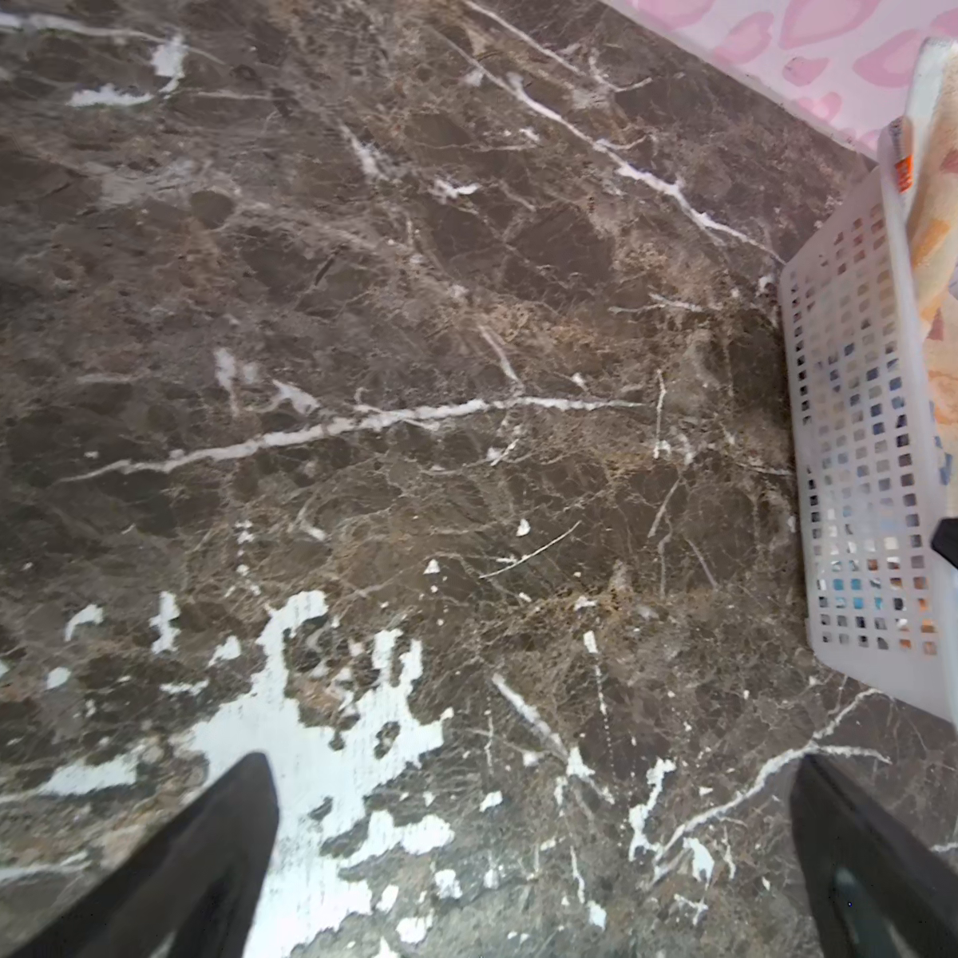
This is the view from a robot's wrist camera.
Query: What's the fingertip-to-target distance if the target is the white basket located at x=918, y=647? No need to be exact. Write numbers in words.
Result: Twenty-nine centimetres
